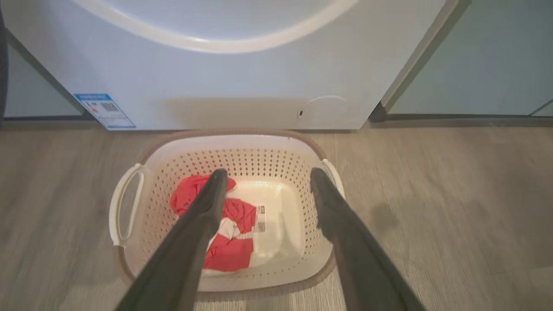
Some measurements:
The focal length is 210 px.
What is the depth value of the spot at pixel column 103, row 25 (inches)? 10.9 in
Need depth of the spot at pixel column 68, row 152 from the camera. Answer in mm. 518 mm
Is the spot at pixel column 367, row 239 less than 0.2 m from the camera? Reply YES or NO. YES
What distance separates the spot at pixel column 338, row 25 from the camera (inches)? 11.5 in
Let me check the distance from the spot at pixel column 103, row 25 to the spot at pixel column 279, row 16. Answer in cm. 24.0 cm
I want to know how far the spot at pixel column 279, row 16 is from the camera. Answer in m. 0.296 m
